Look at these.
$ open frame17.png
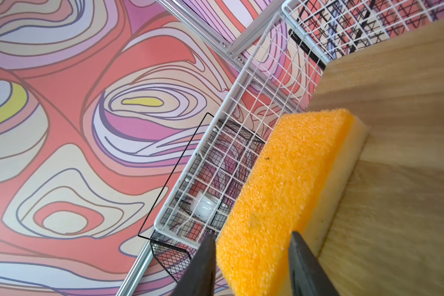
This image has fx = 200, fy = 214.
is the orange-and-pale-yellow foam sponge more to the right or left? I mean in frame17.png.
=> Right.
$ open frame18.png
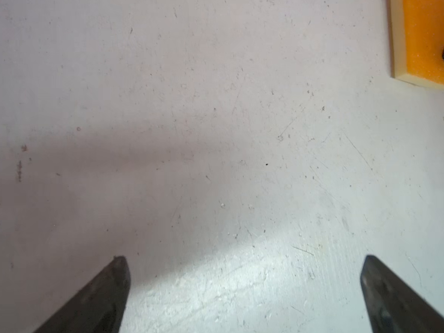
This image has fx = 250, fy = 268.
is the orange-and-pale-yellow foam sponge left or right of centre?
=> Right.
